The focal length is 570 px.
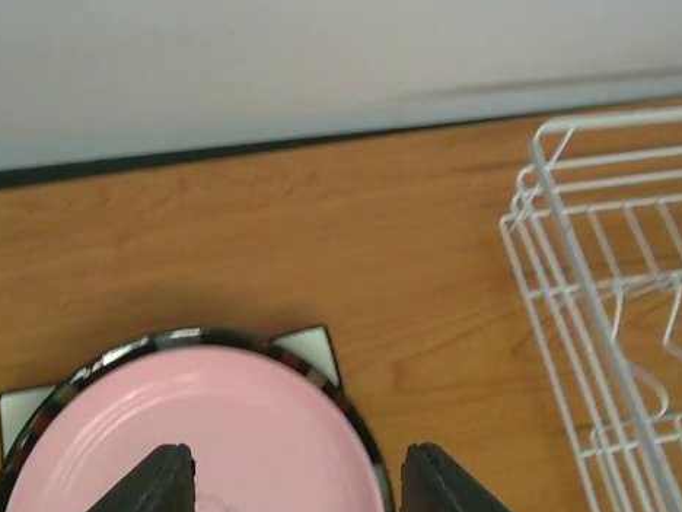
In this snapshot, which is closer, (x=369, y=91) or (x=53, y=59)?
(x=53, y=59)

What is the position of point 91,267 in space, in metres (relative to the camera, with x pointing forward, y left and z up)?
(0.403, 0.183, -0.008)

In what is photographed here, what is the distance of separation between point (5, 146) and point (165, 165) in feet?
0.40

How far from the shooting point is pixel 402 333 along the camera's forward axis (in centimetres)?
41.4

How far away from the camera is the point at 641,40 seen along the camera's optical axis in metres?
0.48

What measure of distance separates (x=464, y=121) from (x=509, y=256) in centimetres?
13.6

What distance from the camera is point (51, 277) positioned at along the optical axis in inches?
15.56

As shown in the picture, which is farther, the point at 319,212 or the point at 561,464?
the point at 319,212

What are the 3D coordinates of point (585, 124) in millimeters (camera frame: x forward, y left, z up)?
(369, -150, 81)

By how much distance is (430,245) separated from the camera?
44.8 cm

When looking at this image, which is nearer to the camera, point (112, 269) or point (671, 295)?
point (112, 269)

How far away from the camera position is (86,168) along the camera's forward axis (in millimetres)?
450

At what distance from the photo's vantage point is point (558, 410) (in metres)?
0.41

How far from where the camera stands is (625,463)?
39.4 centimetres

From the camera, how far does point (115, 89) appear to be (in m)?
0.39

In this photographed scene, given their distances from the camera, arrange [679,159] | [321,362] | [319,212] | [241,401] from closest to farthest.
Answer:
[241,401]
[321,362]
[319,212]
[679,159]

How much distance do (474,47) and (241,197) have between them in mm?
209

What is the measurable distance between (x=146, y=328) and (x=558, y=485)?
0.30 metres

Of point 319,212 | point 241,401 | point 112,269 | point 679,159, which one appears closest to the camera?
point 241,401

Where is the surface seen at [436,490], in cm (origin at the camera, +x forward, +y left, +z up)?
(7.6, -1.3, -3.1)

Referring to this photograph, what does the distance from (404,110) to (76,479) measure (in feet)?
1.21

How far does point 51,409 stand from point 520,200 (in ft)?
1.24

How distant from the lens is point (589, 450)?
15.46 inches
